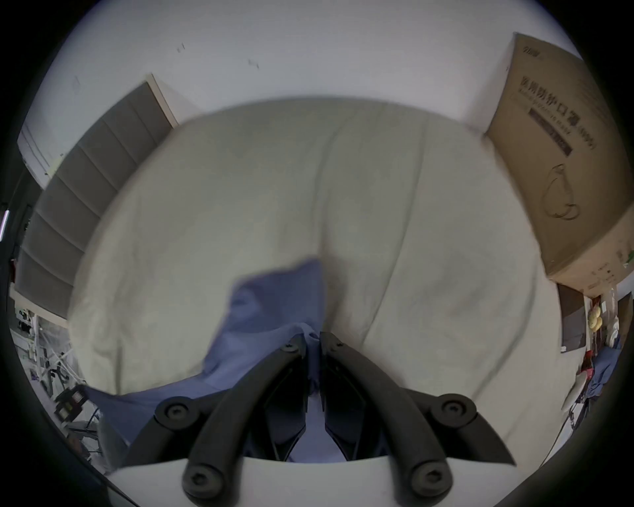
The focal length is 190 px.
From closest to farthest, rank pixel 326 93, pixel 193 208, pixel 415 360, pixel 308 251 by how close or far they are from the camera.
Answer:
pixel 415 360, pixel 308 251, pixel 193 208, pixel 326 93

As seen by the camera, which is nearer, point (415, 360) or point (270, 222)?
point (415, 360)

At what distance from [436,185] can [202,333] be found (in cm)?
46.7

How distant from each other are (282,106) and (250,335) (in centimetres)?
69.8

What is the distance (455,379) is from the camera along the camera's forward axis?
16.2 cm

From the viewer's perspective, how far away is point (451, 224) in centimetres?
26.0

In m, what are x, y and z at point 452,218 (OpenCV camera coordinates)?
(0.233, -0.062, 0.265)

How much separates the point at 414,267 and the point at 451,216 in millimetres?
134

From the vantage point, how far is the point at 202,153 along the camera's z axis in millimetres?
429

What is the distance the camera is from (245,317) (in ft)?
0.71

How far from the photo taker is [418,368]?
0.18 meters

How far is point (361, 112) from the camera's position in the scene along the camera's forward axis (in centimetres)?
45.2

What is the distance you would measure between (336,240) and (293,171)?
17.4 centimetres

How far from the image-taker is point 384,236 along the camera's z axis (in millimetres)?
258

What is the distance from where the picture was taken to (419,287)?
222 mm

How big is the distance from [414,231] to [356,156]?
19.6cm

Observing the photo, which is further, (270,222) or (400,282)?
(270,222)

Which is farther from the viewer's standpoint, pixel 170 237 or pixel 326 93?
pixel 326 93

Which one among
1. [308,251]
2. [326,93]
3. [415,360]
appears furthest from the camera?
[326,93]

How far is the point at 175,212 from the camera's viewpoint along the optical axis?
1.071ft

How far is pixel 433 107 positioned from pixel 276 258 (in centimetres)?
72.9

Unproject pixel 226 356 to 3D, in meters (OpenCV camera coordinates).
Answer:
(-0.113, 0.128, 0.193)

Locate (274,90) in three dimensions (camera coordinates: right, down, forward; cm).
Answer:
(-16.2, -62.9, 53.0)
